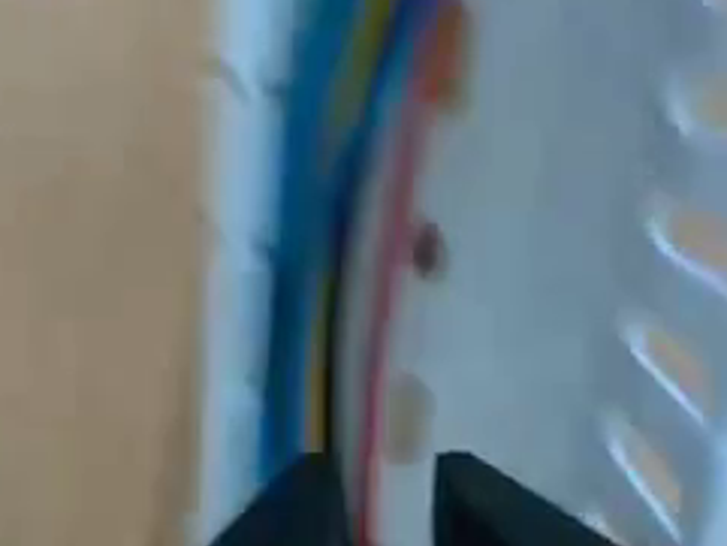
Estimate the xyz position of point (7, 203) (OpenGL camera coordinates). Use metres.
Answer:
(-0.048, 0.009, -0.129)

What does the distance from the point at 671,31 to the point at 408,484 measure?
0.070 m

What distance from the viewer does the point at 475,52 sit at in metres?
0.126

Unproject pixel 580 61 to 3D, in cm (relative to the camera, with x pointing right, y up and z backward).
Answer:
(2.7, 2.6, -12.7)

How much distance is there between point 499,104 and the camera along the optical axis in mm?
128

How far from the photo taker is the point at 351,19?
0.123 m

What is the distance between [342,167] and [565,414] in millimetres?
48

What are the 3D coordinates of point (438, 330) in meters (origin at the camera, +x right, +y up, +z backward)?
(0.010, -0.008, -0.135)

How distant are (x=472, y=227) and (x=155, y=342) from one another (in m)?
0.047

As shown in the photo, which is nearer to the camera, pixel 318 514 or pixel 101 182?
pixel 318 514

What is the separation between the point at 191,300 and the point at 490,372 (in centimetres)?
4.3

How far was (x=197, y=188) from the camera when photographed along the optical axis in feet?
0.429

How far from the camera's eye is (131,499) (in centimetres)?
14.3

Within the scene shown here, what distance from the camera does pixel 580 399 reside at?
0.140m

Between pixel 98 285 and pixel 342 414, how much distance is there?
38mm

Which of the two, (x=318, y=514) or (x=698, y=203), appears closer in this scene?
(x=318, y=514)

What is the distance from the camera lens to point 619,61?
12.8 centimetres

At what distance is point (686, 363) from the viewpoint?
0.457 ft

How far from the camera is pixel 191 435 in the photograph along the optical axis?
0.140m

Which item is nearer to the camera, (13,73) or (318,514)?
(318,514)
